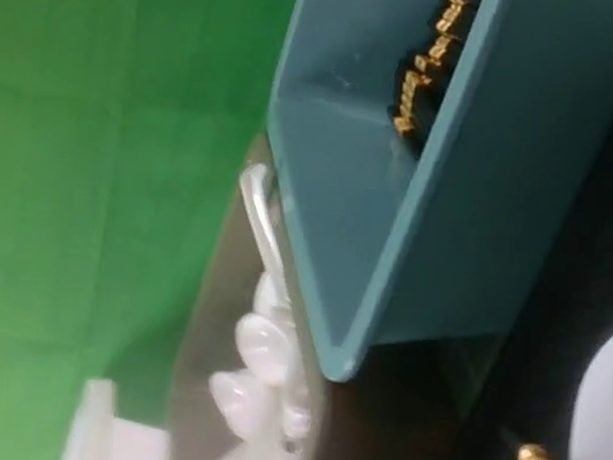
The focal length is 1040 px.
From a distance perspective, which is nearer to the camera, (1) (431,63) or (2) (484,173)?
(2) (484,173)

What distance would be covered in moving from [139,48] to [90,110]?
0.173 feet

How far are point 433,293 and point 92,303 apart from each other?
404 millimetres

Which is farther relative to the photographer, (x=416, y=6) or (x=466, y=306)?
(x=416, y=6)

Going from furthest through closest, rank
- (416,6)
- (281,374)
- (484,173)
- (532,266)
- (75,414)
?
1. (75,414)
2. (416,6)
3. (281,374)
4. (532,266)
5. (484,173)

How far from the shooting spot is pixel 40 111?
69.4cm

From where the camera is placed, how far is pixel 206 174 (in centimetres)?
72.6

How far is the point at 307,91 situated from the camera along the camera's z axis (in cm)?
66.0

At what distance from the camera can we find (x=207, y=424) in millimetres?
740

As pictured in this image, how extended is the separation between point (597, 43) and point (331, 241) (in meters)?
0.185

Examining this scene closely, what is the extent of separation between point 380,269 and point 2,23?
359 millimetres

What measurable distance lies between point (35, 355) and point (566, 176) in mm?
489

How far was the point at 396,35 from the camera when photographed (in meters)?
0.648

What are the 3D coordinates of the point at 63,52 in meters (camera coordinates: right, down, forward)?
(-0.146, -0.109, 0.676)

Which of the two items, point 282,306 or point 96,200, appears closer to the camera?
point 282,306

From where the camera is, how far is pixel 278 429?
0.560 metres

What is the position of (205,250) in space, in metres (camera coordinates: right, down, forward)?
(-0.070, 0.015, 0.755)

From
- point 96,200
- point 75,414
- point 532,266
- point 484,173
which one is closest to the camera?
point 484,173

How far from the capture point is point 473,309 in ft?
1.432

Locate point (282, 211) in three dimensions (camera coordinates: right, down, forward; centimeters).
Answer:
(-1.3, -1.0, 57.5)

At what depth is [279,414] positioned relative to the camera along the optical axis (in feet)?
1.863

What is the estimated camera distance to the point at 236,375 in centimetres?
60.0

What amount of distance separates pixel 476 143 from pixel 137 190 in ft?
1.267
